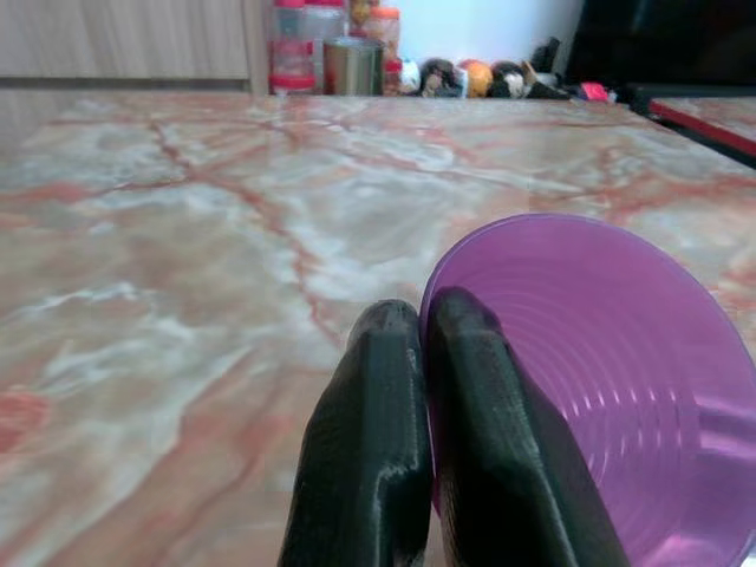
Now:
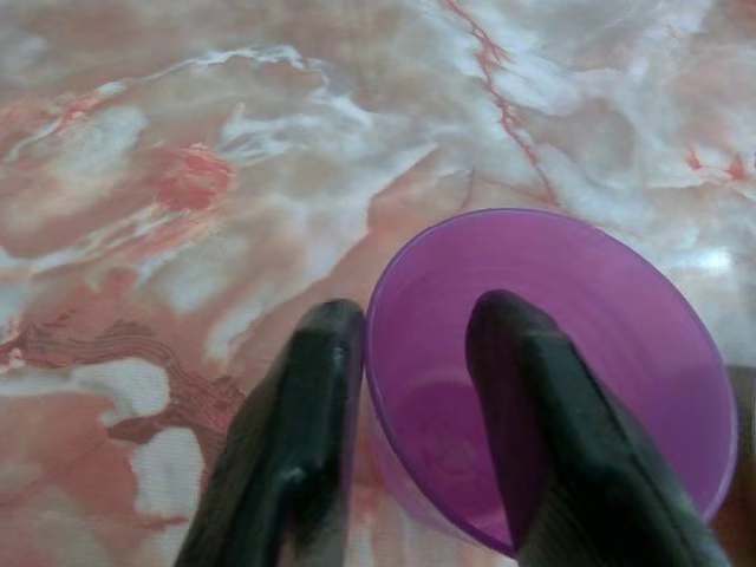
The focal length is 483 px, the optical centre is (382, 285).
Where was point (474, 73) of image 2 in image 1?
[289, 280]
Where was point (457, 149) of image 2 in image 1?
[269, 347]
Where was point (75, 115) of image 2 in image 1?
out of view
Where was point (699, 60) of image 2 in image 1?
hidden
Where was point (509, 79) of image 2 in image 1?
[320, 279]
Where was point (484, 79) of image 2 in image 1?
[298, 283]
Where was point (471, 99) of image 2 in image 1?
[286, 302]
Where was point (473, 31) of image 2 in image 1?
[291, 245]
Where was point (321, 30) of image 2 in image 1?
[156, 264]
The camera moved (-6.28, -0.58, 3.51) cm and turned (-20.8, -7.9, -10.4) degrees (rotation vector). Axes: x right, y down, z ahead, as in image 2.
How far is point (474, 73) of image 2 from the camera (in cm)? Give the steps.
Same point in image 1: (289, 280)
Lens distortion: small
Corrected for the turn = (289, 280) rotated by (20.8, 7.9, 10.4) degrees = (372, 86)
Parallax in x = 372 - 474 = -102 px
Pixels from centre = 372 - 382 = -10 px
Depth = (focal length * move right - pixels from centre * move ahead) / parallax = (483 * (-6.28) - (-10) * 3.51) / (-102) = (-3033.24 - (-35.1)) / (-102) = -2998.14 / (-102) = 29.4 cm
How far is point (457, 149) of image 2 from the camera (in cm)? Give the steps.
Same point in image 1: (269, 347)
Lens distortion: small
Corrected for the turn = (269, 347) rotated by (20.8, 7.9, 10.4) degrees = (343, 155)
Parallax in x = 343 - 457 = -114 px
Pixels from centre = 343 - 382 = -39 px
Depth = (focal length * move right - pixels from centre * move ahead) / parallax = (483 * (-6.28) - (-39) * 3.51) / (-114) = (-3033.24 - (-136.89)) / (-114) = -2896.35 / (-114) = 25.4 cm
